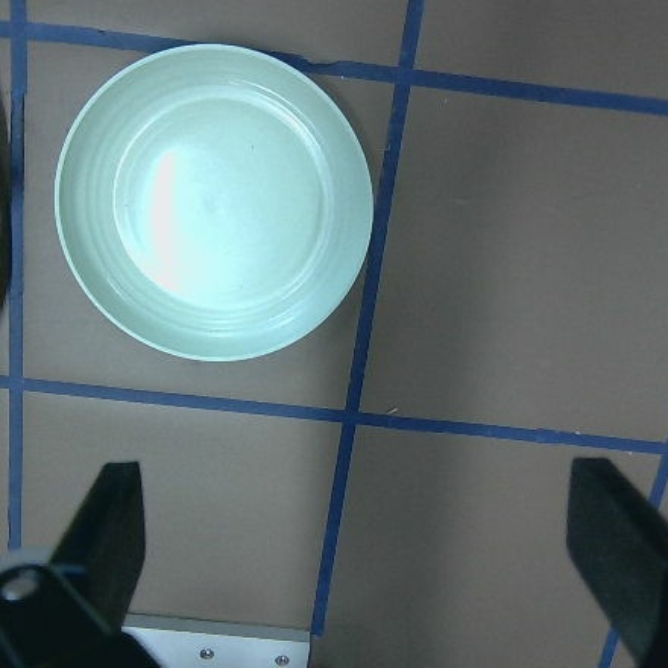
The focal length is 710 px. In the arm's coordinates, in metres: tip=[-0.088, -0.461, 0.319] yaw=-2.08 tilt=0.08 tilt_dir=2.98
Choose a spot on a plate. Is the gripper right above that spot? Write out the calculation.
Plate: pixel (216, 189)
Spot straight below the gripper: (318, 226)
Gap right in the image: about -0.064 m
Gap up in the image: about 0.025 m
Image right, in the arm's axes = (cos(yaw), sin(yaw)) = (cos(-2.08), sin(-2.08)) = (-0.487, -0.873)
Image up, in the arm's axes = (-sin(yaw), cos(yaw)) = (0.873, -0.487)
Move = gap right * image right + gap up * image up = -0.064 * (-0.487, -0.873) + 0.025 * (0.873, -0.487) = (0.053, 0.044) m
Target = tip + move = (-0.088, -0.461) + (0.053, 0.044) = (-0.035, -0.417) m
Length of the move = sqrt(0.053^2 + 0.044^2) = 0.069 m
Lined up (within 0.02 m)? 0.069 >= 0.02, so no
